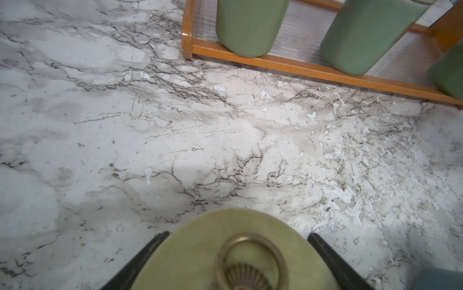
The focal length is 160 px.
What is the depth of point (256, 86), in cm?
21.4
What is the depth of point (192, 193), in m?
0.150
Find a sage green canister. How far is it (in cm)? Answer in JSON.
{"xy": [248, 22], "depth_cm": 15.9}
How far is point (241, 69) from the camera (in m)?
0.220
